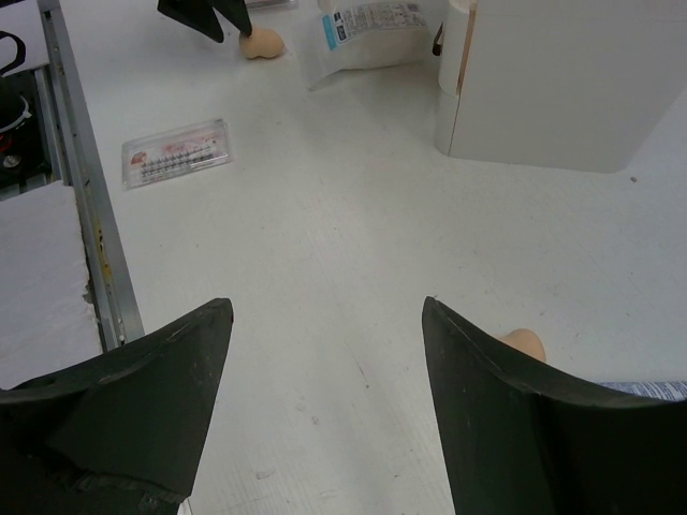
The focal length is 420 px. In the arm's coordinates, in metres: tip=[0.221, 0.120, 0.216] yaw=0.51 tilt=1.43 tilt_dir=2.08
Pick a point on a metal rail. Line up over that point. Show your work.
Metal rail: at (91, 225)
Going straight down, the gripper lands at: (349, 420)
Gap right in the image ≈ -0.271 m
Gap up in the image ≈ 0.197 m
Image right, in the arm's axes = (cos(yaw), sin(yaw)) = (cos(0.51), sin(0.51)) = (0.873, 0.488)
Image up, in the arm's axes = (-sin(yaw), cos(yaw)) = (-0.488, 0.873)
Move = gap right × image right + gap up × image up = -0.271 × (0.873, 0.488) + 0.197 × (-0.488, 0.873) = (-0.333, 0.040) m
Target = tip + move = (0.221, 0.120) + (-0.333, 0.040) = (-0.112, 0.160) m
Length of the move = √((-0.333)² + 0.040²) = 0.335 m
Lined up before moving (within 0.02 m)? 0.335 ≥ 0.02, so no
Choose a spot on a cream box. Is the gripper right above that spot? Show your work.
Cream box: at (569, 75)
Going straight down, the gripper lands at: (349, 420)
Gap right in the image ≈ 0.183 m
Gap up in the image ≈ 0.239 m
Image right, in the arm's axes = (cos(yaw), sin(yaw)) = (cos(0.51), sin(0.51)) = (0.873, 0.488)
Image up, in the arm's axes = (-sin(yaw), cos(yaw)) = (-0.488, 0.873)
Move = gap right × image right + gap up × image up = 0.183 × (0.873, 0.488) + 0.239 × (-0.488, 0.873) = (0.043, 0.298) m
Target = tip + move = (0.221, 0.120) + (0.043, 0.298) = (0.264, 0.418) m
Length of the move = √(0.043² + 0.298²) = 0.301 m
Lined up (within 0.02 m)? 0.301 ≥ 0.02, so no
